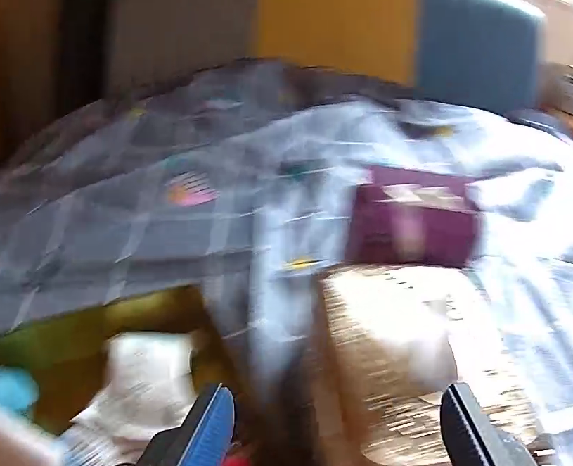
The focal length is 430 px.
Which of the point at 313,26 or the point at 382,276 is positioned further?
the point at 313,26

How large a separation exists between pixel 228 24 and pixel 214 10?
0.171ft

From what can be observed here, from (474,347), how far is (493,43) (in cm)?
102.1

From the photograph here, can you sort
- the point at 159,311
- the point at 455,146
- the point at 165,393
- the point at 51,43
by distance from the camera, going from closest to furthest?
the point at 165,393 → the point at 159,311 → the point at 455,146 → the point at 51,43

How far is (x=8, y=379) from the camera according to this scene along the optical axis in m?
0.266

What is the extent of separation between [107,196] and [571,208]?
2.308 feet

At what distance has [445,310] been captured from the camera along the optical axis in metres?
0.263

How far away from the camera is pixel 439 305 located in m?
0.266

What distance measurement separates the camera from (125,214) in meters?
0.535

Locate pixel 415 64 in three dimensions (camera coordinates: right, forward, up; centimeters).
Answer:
(31.0, 98.6, 42.6)

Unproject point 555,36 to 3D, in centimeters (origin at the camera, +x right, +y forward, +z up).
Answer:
(91.7, 120.0, 72.9)

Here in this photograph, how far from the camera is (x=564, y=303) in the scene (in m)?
0.439

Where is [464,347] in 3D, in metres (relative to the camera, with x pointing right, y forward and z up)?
(0.105, 0.235, -0.067)

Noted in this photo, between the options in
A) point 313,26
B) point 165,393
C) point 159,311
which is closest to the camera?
point 165,393

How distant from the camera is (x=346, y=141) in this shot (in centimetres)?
72.2

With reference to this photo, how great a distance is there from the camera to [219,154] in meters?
0.617

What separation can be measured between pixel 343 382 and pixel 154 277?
0.277m

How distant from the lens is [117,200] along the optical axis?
1.767ft

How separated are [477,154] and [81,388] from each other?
72.8cm

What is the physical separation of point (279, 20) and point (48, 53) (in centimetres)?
80.7

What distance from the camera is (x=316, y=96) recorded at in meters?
0.970

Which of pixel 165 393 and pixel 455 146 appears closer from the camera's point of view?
pixel 165 393

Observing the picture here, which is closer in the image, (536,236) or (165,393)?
(165,393)
